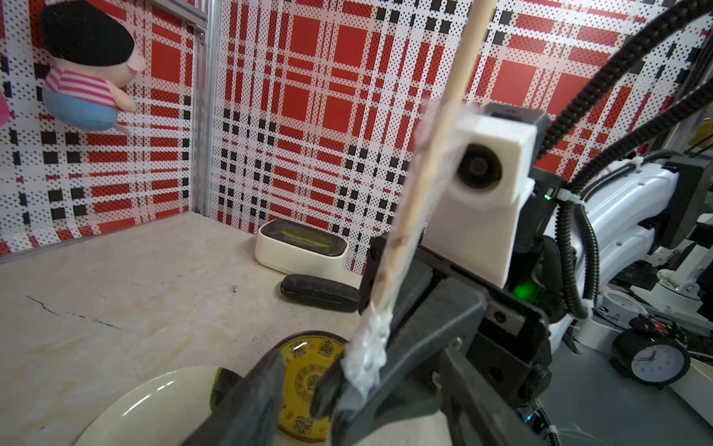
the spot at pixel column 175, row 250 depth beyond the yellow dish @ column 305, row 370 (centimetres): 17.0
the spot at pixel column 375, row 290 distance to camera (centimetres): 7.9
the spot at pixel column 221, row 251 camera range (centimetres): 55.7
